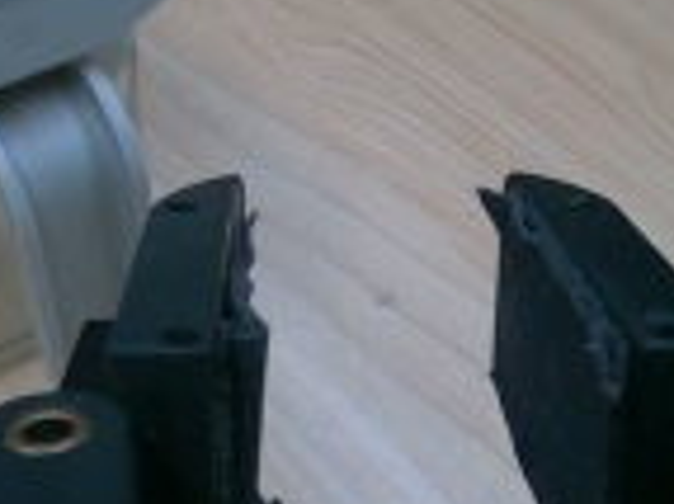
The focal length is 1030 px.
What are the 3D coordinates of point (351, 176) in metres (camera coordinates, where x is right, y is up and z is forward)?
(0.003, 0.020, 0.272)

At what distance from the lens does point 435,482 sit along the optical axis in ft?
0.716

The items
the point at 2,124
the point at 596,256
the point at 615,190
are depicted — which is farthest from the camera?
the point at 615,190

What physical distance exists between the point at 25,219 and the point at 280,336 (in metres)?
0.095

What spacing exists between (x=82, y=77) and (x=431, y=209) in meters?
0.130

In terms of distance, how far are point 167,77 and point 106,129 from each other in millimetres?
139

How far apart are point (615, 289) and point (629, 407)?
0.033ft

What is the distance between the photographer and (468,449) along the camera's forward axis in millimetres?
224

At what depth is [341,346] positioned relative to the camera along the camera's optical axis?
0.237 metres

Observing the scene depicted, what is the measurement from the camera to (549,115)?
0.295 metres

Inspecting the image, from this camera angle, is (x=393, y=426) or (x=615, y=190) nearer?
(x=393, y=426)

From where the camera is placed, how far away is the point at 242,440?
83mm

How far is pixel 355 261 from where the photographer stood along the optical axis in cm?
25.4

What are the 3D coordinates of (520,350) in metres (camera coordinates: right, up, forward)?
(0.017, -0.009, 0.097)

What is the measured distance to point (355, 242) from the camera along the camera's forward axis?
25.7 centimetres

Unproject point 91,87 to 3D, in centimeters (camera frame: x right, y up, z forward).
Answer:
(-3.8, 2.5, 15.4)

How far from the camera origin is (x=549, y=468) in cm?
9.2

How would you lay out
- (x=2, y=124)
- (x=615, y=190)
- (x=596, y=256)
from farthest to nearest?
(x=615, y=190), (x=2, y=124), (x=596, y=256)

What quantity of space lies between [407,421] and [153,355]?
6.24 inches

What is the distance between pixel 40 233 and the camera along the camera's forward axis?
15.5 cm

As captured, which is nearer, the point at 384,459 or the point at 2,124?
the point at 2,124

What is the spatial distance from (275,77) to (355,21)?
0.123 feet

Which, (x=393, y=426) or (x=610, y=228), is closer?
(x=610, y=228)
